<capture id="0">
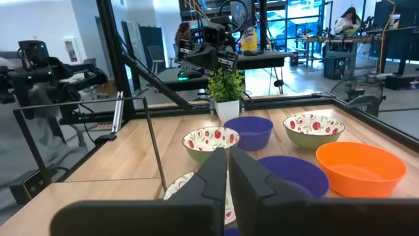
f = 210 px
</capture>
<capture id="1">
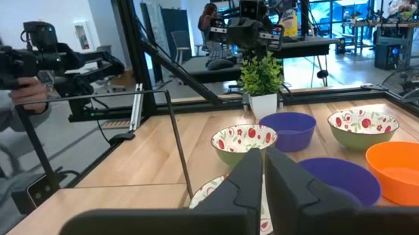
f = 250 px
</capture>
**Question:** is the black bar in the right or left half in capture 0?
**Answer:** Left.

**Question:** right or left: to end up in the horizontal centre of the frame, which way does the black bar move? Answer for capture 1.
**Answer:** Right.

